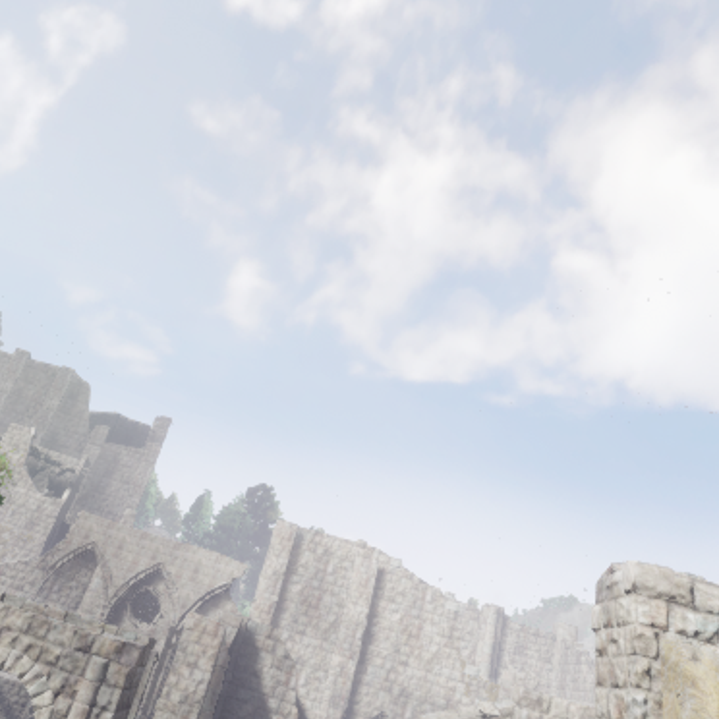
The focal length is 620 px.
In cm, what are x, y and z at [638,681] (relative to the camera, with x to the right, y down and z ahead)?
(332, 388, 795)

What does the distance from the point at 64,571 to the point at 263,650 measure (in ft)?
51.0

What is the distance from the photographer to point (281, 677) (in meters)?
24.9

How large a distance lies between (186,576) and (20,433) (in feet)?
63.2

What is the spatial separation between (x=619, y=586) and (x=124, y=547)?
32.4m

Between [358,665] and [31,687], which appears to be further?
[358,665]

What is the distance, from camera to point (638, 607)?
8.33 metres

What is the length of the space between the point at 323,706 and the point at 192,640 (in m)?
16.0

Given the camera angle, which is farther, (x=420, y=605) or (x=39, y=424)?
(x=39, y=424)

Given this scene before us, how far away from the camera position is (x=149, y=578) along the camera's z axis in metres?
35.2

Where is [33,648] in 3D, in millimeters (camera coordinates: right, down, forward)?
(-8401, 7424, 15771)

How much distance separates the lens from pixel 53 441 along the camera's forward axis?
54230 millimetres

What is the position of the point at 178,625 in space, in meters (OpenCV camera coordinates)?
(-10.06, 14.61, 34.22)

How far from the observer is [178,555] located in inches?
1407

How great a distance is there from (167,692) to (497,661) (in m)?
29.8

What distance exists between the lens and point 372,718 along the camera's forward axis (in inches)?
1305

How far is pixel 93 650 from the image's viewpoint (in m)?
15.9

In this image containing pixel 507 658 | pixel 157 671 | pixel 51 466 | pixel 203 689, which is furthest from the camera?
pixel 51 466

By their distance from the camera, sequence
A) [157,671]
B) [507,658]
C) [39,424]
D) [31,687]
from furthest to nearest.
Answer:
[39,424] > [507,658] > [157,671] > [31,687]

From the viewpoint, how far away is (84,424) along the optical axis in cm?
5573

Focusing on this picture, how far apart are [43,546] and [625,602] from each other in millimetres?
44275

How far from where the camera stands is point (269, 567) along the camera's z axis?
35.8 metres

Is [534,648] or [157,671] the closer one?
[157,671]
